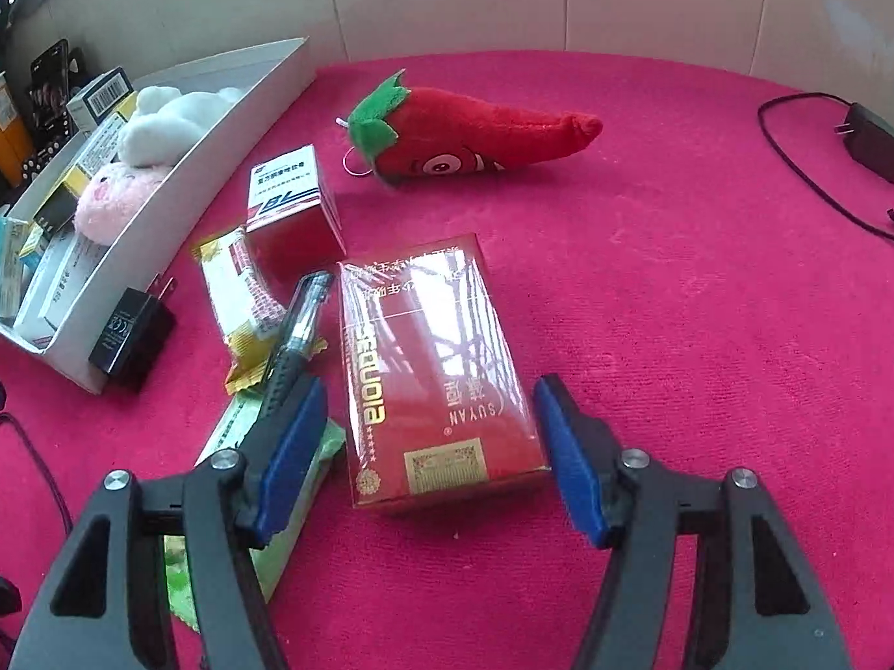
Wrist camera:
Because of the white plush toy, which side of the frame is the risky lane, right or left?

left

Should a centred tool travel towards or away from the left side of the frame to grab the white plush toy?

towards

Which side of the white tray at (273, 71) would you tap to send it away from the middle of the picture, right or left?

right

